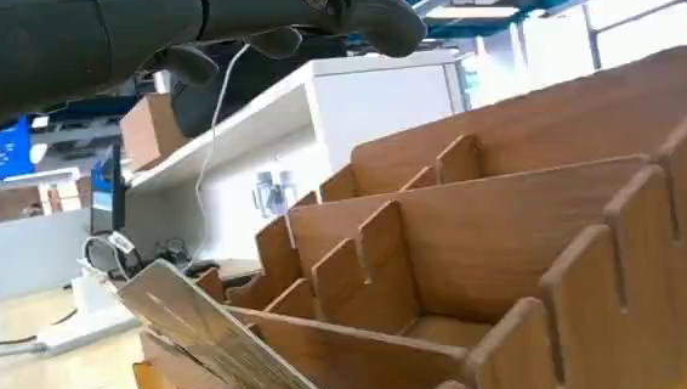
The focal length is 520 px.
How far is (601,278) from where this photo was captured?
12.0 cm

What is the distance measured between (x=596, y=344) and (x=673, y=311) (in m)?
0.029

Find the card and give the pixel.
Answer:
(233, 349)

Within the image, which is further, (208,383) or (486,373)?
(208,383)

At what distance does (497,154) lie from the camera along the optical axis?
0.768ft

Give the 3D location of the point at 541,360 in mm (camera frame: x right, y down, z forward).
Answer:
(41, 34, 109)

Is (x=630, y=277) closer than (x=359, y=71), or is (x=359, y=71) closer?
(x=630, y=277)

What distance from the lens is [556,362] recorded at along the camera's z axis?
4.43 inches

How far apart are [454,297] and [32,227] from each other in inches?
62.03

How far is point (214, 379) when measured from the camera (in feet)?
0.510

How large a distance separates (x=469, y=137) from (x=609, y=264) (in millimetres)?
127

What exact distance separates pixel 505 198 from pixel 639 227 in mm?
52

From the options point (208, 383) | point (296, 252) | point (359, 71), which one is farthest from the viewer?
point (359, 71)

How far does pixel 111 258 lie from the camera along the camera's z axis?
66.7 centimetres

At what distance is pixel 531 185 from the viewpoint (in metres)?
0.168

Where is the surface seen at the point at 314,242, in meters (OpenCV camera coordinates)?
(-0.016, 0.026, 0.279)

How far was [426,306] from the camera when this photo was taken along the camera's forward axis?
214 mm

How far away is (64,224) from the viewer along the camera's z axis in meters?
1.493
